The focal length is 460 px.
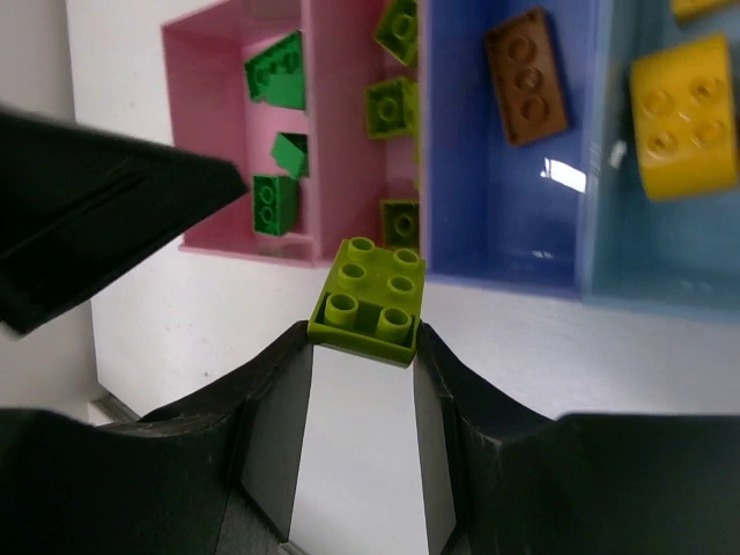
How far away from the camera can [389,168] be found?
31.0cm

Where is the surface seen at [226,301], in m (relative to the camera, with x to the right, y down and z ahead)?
(-0.155, 0.027, 0.457)

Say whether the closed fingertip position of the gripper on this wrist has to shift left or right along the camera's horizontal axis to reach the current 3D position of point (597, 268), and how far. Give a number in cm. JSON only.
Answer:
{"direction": "right", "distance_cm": 9.6}

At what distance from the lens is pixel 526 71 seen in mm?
236

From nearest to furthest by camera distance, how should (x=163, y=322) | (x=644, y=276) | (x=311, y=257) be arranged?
(x=644, y=276), (x=311, y=257), (x=163, y=322)

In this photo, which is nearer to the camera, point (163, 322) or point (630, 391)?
point (630, 391)

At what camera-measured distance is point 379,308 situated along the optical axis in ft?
0.461

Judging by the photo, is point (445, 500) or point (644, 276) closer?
point (445, 500)

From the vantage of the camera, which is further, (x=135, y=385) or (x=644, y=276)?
(x=135, y=385)

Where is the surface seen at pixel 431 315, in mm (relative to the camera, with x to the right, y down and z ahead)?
(36, 28, 313)

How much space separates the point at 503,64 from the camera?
242 millimetres

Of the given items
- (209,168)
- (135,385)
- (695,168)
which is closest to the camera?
(209,168)

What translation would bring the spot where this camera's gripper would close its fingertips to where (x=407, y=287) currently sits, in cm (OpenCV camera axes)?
(1.5, -1.5, 0.0)

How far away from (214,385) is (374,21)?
0.263 meters

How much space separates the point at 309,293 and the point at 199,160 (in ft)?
0.770

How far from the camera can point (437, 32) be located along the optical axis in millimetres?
210

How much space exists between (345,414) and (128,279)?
0.371 meters

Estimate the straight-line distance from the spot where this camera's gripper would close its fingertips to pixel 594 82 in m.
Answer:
0.127

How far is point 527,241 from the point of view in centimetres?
26.1

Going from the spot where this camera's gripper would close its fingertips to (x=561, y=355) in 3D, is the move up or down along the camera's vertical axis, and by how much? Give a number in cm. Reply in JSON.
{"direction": "down", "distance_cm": 2.8}

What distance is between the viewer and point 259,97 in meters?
0.356

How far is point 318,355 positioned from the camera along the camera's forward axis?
388mm

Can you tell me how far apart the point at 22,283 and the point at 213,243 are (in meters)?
0.224

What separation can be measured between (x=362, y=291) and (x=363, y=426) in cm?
25.6

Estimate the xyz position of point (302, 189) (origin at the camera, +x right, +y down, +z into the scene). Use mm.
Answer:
(-62, -68, 361)

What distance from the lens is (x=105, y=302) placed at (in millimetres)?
634

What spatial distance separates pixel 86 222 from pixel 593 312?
0.239m
